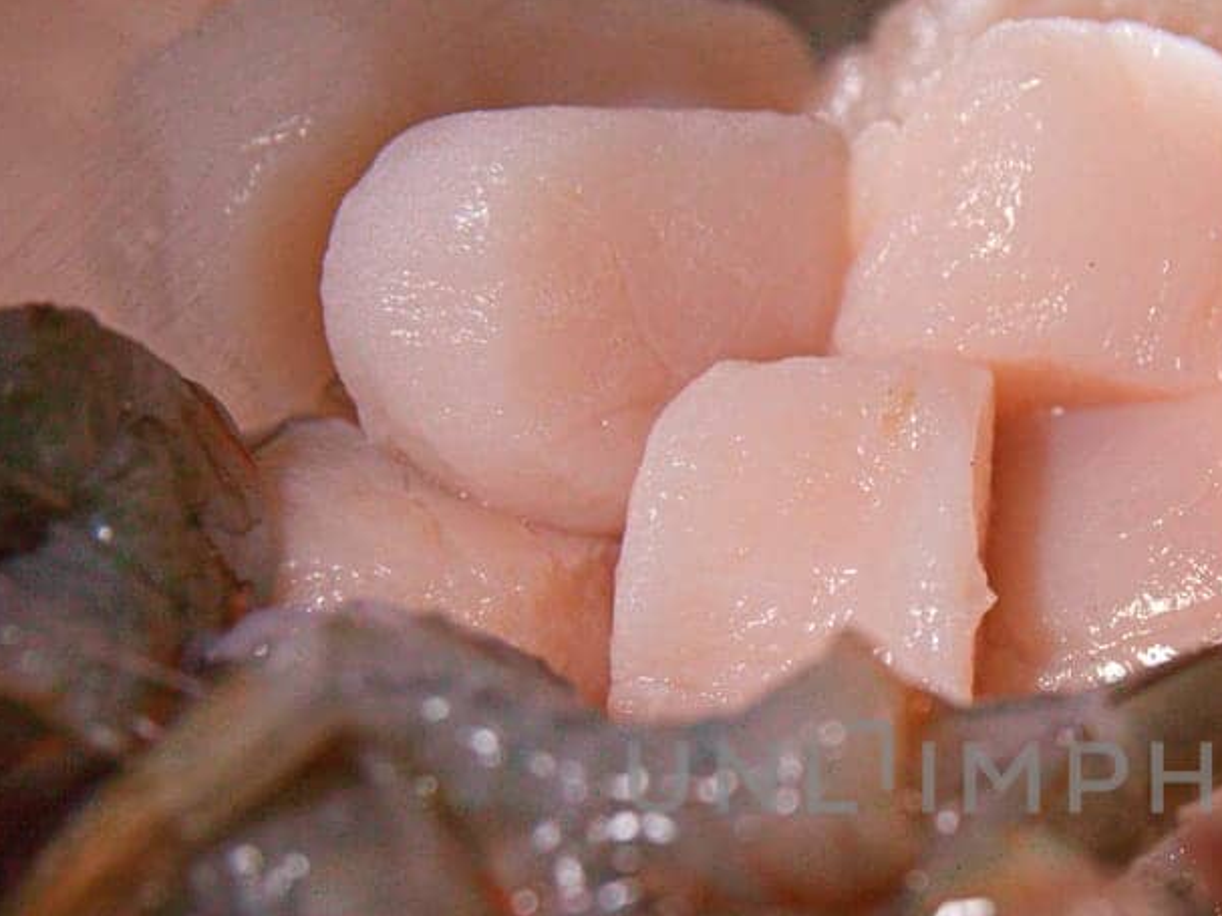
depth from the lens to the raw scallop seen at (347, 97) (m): 0.18
